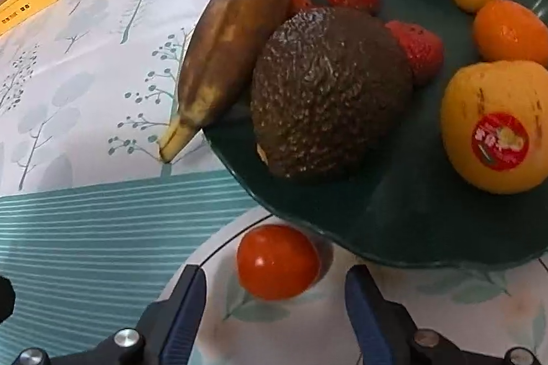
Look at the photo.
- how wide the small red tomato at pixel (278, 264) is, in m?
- 0.029 m.
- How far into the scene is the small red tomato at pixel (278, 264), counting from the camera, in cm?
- 11.3 cm.
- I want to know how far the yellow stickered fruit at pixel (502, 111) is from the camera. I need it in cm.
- 8.8 cm.
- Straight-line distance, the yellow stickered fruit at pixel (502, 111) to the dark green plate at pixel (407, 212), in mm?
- 51 mm.
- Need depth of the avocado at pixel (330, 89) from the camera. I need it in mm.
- 103 mm.
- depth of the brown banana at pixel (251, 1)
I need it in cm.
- 12.5 cm.
